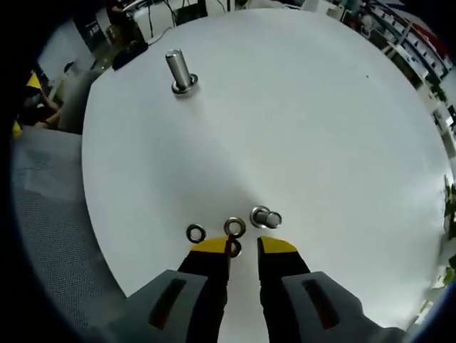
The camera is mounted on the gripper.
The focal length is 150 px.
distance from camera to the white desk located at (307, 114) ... 16.1 centimeters.
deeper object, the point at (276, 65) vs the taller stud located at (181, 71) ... The point at (276, 65).
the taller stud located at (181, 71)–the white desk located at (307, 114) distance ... 15.7 centimeters.
